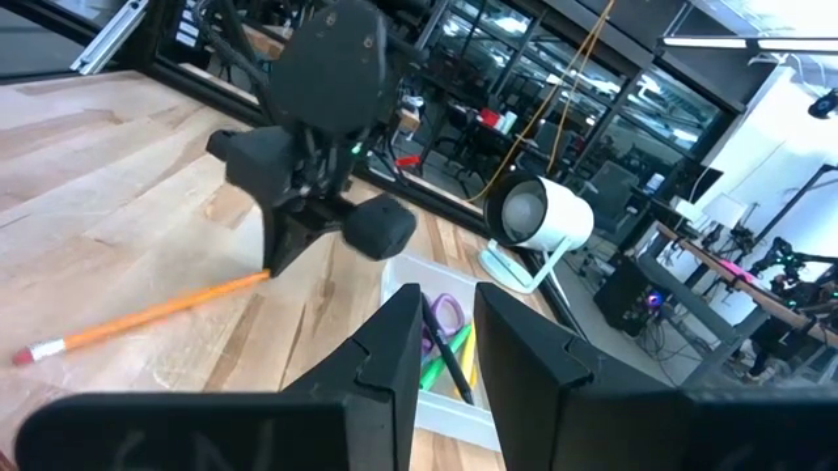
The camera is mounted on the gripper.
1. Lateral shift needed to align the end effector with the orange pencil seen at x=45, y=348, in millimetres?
left 215 millimeters
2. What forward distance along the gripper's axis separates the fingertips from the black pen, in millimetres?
192 millimeters
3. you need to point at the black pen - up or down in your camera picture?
down
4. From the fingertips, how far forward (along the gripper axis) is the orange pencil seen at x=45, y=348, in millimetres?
98 millimeters
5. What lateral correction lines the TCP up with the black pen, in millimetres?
right 28 millimeters
